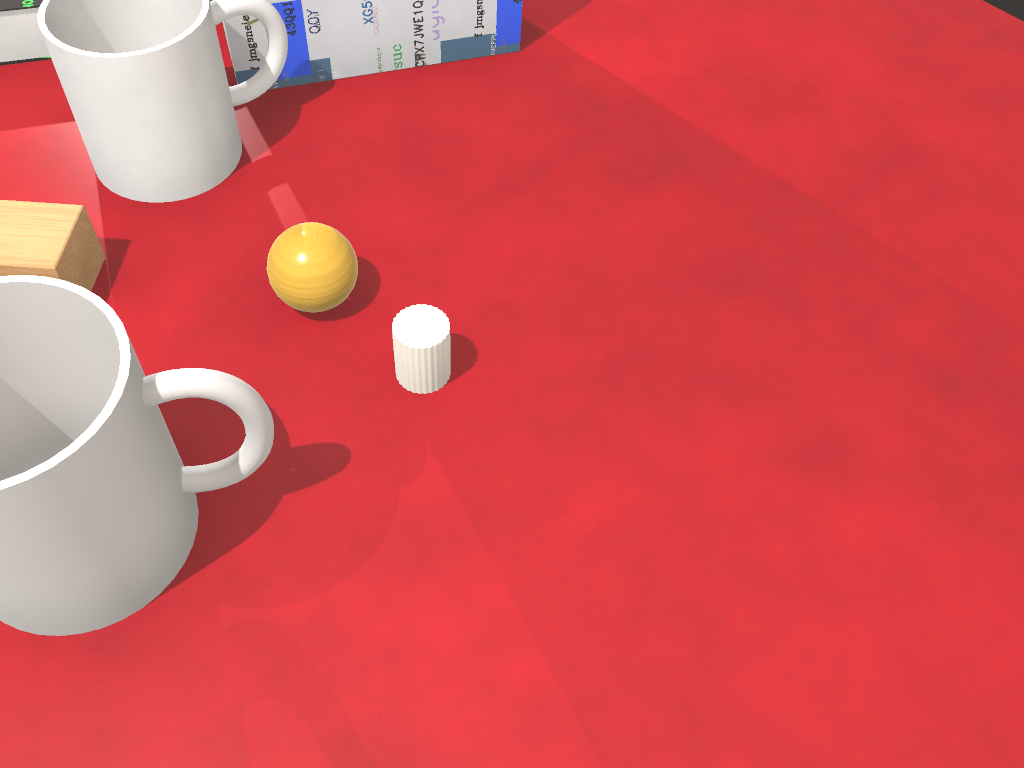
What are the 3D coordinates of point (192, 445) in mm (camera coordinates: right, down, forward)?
(-131, 25, 397)

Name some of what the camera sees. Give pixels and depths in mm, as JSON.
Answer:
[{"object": "mug", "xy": [110, 482], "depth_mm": 301}, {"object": "ball", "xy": [312, 267], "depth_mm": 413}]

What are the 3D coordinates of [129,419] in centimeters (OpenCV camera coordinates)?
(-11.8, 1.1, 30.0)

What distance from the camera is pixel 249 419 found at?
33.2cm

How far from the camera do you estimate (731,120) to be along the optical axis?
0.539 meters

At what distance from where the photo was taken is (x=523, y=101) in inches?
21.29

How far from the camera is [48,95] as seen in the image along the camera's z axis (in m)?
0.526

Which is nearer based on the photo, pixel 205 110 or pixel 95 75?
pixel 95 75

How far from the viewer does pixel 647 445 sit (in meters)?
0.407

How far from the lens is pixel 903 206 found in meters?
0.503

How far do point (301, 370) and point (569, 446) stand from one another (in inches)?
4.78

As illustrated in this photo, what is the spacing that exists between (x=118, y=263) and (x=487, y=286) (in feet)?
0.569

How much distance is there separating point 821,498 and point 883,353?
0.290ft

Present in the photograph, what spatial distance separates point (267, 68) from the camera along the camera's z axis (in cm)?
49.8

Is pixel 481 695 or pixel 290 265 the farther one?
pixel 290 265

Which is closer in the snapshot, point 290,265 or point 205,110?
point 290,265

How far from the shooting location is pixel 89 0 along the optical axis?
1.504 feet

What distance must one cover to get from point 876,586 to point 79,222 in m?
0.366
